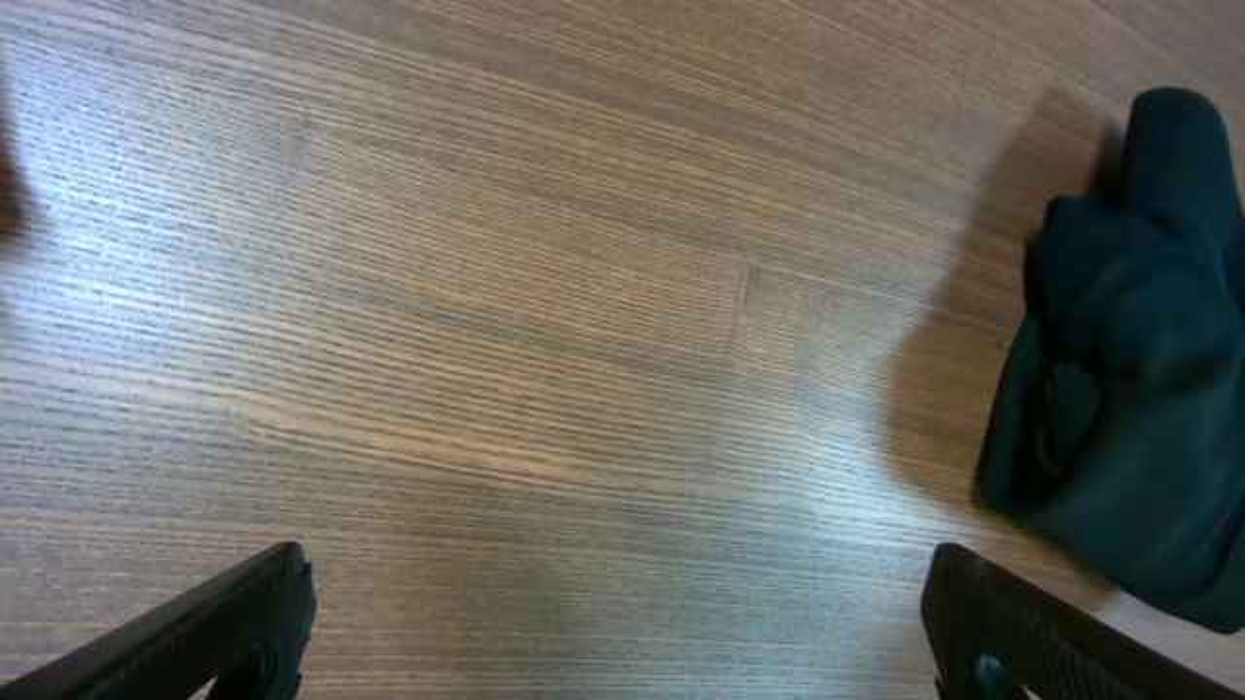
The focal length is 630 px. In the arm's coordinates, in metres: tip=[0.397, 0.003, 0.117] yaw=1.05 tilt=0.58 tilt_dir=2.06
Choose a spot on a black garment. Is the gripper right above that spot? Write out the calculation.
Black garment: pixel (1113, 455)
Going straight down, the gripper lands at: (496, 457)
Offset right in the picture ≈ 0.235 m
Offset up in the picture ≈ -0.002 m
Picture right, in the arm's axes = (cos(yaw), sin(yaw)) = (cos(1.05), sin(1.05)) = (0.498, 0.867)
Picture up, in the arm's axes = (-sin(yaw), cos(yaw)) = (-0.867, 0.498)
Move = offset right × picture right + offset up × picture up = 0.235 × (0.498, 0.867) + (-0.002) × (-0.867, 0.498) = (0.119, 0.203) m
Target = tip + move = (0.397, 0.003) + (0.119, 0.203) = (0.516, 0.206) m
Length of the move = √(0.119² + 0.203²) = 0.235 m
Lined up (within 0.02 m)? 0.235 ≥ 0.02, so no
